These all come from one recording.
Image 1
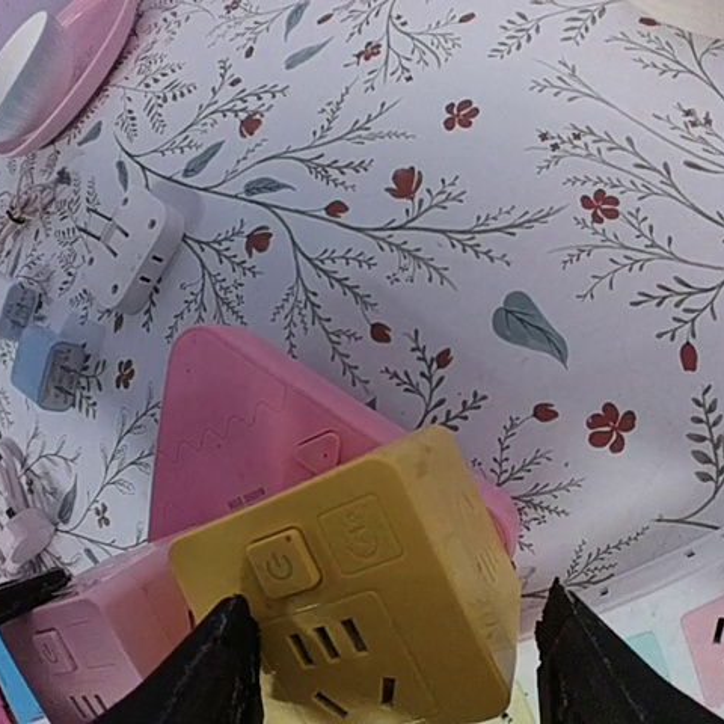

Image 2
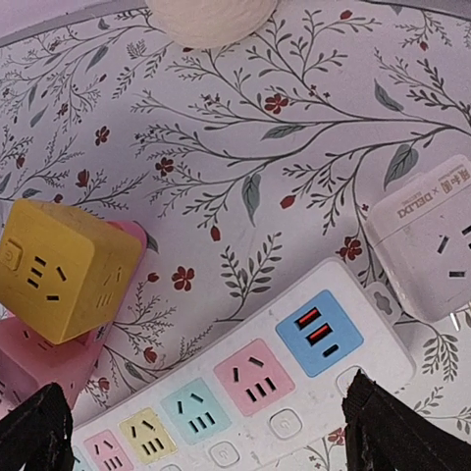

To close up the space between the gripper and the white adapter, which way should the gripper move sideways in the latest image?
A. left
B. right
B
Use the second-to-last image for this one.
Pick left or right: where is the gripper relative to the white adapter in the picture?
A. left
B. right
B
